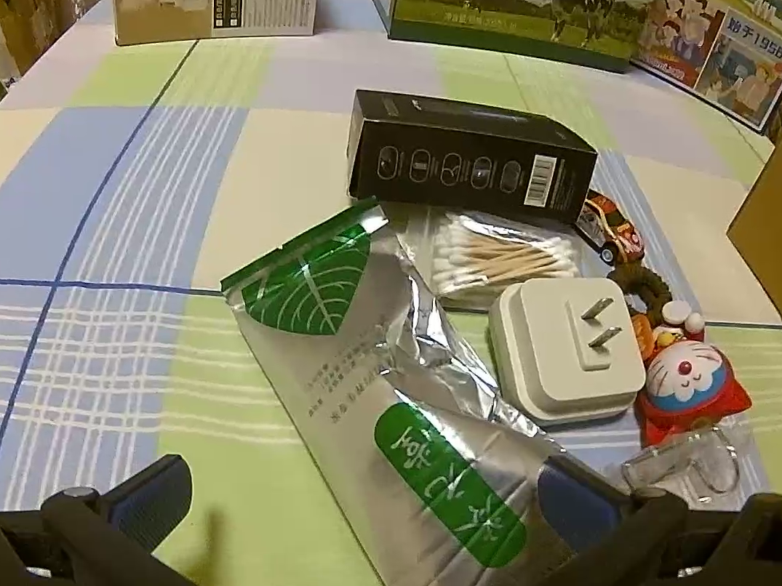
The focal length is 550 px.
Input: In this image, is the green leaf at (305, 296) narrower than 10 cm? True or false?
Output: true
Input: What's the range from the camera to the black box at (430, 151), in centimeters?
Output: I'd estimate 25.7 cm.
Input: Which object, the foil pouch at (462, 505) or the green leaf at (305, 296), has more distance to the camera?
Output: The green leaf, I'd say.
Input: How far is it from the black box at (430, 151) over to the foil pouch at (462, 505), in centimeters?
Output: roughly 17.2 cm
